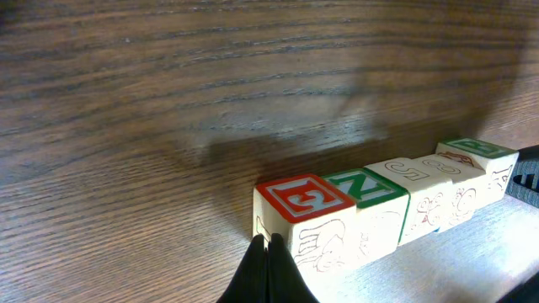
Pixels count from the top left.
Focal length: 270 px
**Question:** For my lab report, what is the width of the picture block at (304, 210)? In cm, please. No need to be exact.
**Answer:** 4 centimeters wide.

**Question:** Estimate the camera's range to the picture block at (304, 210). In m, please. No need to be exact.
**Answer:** It's about 0.10 meters away.

